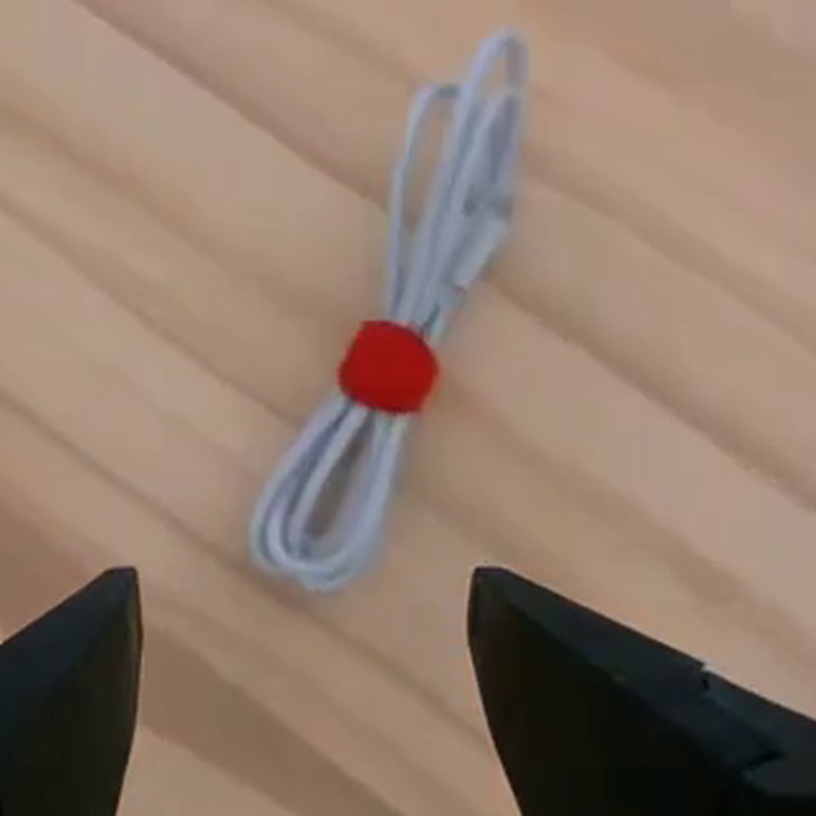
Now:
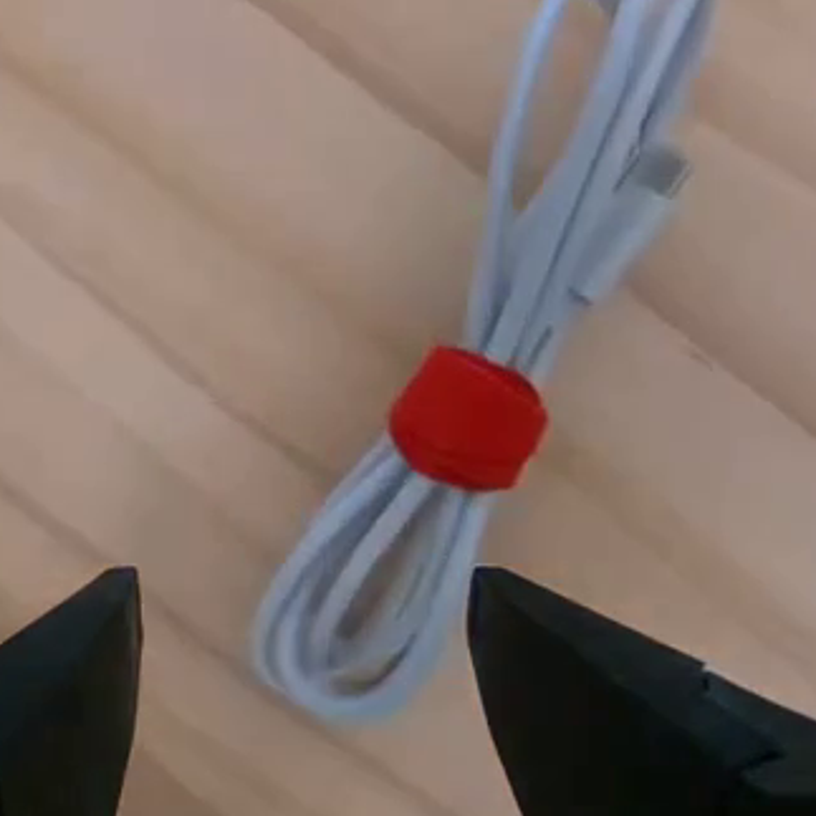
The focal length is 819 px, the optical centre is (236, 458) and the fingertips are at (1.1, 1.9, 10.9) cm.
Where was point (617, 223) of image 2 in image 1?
[473, 238]
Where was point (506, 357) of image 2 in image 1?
[407, 321]
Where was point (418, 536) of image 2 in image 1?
[360, 458]
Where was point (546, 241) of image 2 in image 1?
[427, 248]
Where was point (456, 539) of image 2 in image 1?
[383, 450]
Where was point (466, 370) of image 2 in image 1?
[381, 333]
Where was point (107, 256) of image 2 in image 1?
[132, 276]
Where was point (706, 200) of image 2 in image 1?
[545, 229]
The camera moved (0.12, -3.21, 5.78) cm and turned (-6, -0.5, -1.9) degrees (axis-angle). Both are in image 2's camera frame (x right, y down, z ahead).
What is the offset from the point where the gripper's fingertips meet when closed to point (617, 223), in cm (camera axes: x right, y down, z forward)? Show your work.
Same point in image 1: (473, 238)
Lens distortion: small
With the camera's turn undone = (473, 238) rotated by (6, 0.5, 1.9) degrees = (498, 151)
Disparity in x = 498 - 617 = -119 px
Pixels from centre = 498 - 236 = 262 px
Depth = (focal length * move right - pixels from centre * move ahead) / disparity = (819 * 0.12 - 262 * 5.78) / (-119) = (98.28 - 1514.36) / (-119) = -1416.08 / (-119) = 11.9 cm
Right of the camera = (x - centre x) * depth / focal length = (617 - 236) * 11.9 / 819 = 5.5 cm
Down from the camera = (y - centre y) * depth / focal length = (223 - 458) * 11.9 / 819 = -3.4 cm
From the fingertips = (right, down, depth) - fingertips = (5.5, -3.4, 11.9) - (1.1, 1.9, 10.9) = (4.4, -5.3, 1.0) cm
Would the fingertips close on that exact spot? no
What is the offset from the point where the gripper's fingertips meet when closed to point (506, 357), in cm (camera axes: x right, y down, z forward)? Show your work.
Same point in image 1: (407, 321)
Lens distortion: small
With the camera's turn undone = (407, 321) rotated by (6, 0.5, 1.9) degrees = (425, 237)
Disparity in y = 237 - 357 = -120 px
Pixels from centre = 237 - 458 = -221 px
Depth = (focal length * move down - pixels from centre * move ahead) / disparity = (819 * (-3.21) - (-221) * 5.78) / (-120) = (-2628.99 - (-1277.38)) / (-120) = -1351.61 / (-120) = 11.3 cm
Right of the camera = (x - centre x) * depth / focal length = (506 - 236) * 11.3 / 819 = 3.7 cm
Down from the camera = (y - centre y) * depth / focal length = (357 - 458) * 11.3 / 819 = -1.4 cm
From the fingertips = (right, down, depth) - fingertips = (3.7, -1.4, 11.3) - (1.1, 1.9, 10.9) = (2.6, -3.3, 0.4) cm
Would the fingertips close on that exact spot? no
